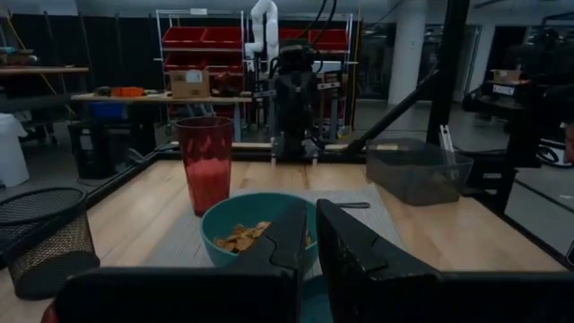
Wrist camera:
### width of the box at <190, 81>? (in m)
0.252 m.

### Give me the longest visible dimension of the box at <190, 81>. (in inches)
14.1 in.

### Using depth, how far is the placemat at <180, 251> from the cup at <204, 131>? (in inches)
6.9 in.

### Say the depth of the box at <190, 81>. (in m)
2.768 m.

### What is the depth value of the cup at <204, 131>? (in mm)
434 mm.

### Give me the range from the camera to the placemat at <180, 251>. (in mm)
400 mm.

